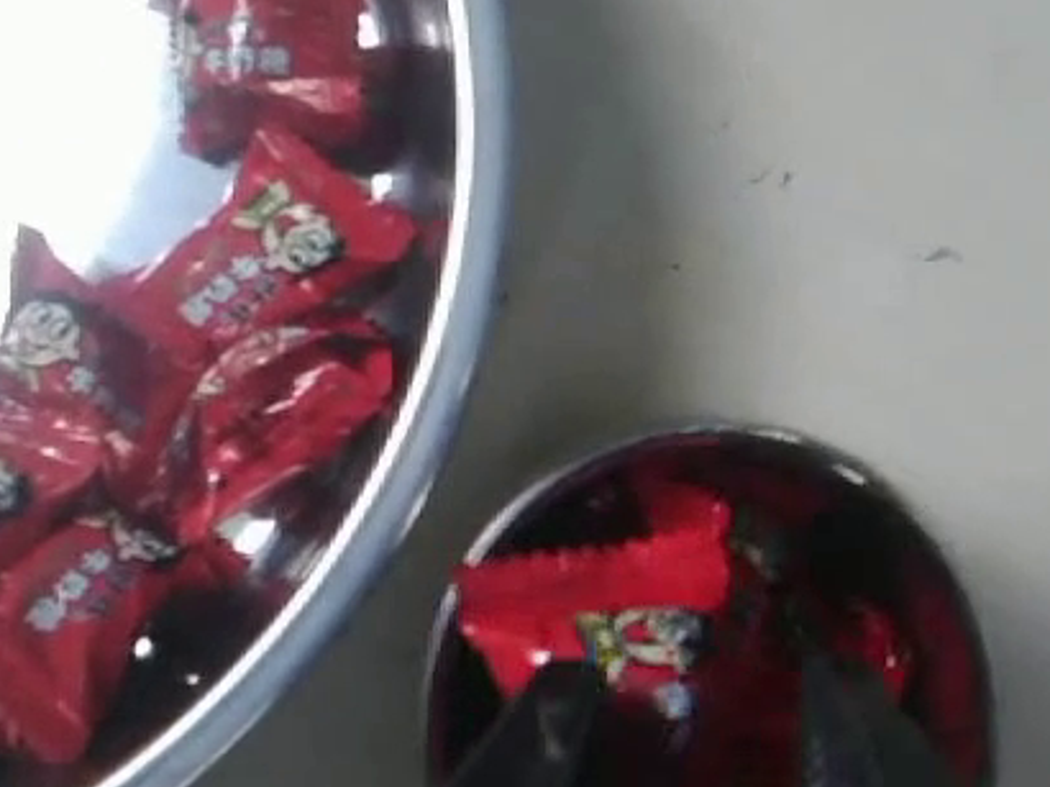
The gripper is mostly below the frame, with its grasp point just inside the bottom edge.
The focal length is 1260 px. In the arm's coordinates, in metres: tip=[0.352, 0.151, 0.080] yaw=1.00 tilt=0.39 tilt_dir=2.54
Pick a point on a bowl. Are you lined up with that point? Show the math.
Bowl: pixel (85, 165)
Spot straight below the gripper: (693, 614)
Error right in the picture: about -0.103 m
Error up in the picture: about 0.073 m
Picture right, in the arm's axes = (cos(yaw), sin(yaw)) = (cos(1.00), sin(1.00)) = (0.540, 0.841)
Picture up, in the arm's axes = (-sin(yaw), cos(yaw)) = (-0.841, 0.540)
Move = error right * picture right + error up * picture up = -0.103 * (0.540, 0.841) + 0.073 * (-0.841, 0.540) = (-0.117, -0.047) m
New position = tip + move = (0.352, 0.151) + (-0.117, -0.047) = (0.235, 0.104) m
Distance to move = sqrt((-0.117)^2 + (-0.047)^2) = 0.126 m
Lined up (within 0.02 m)? 0.126 >= 0.02, so no
